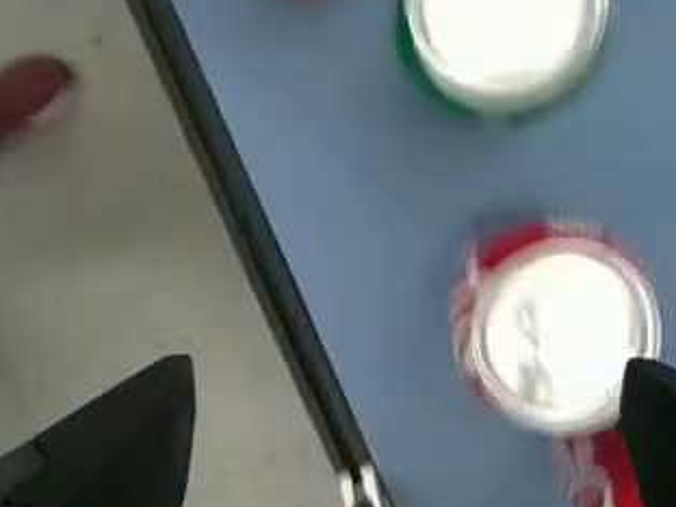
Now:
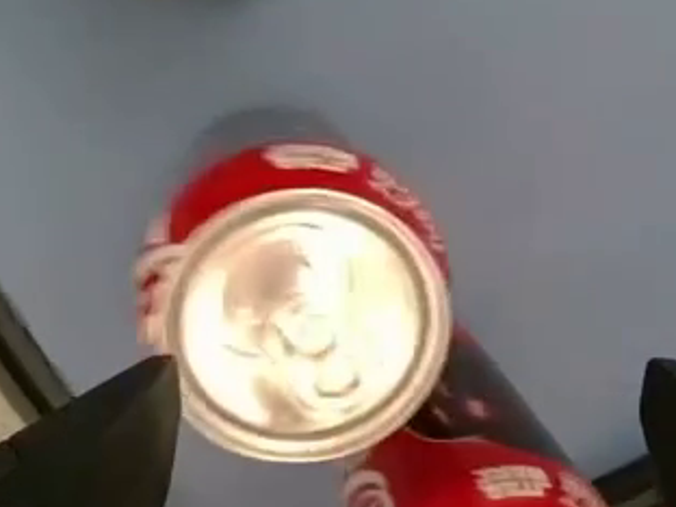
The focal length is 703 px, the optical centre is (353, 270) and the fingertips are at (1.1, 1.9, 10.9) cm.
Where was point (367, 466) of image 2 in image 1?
[593, 462]
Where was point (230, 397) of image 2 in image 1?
[506, 374]
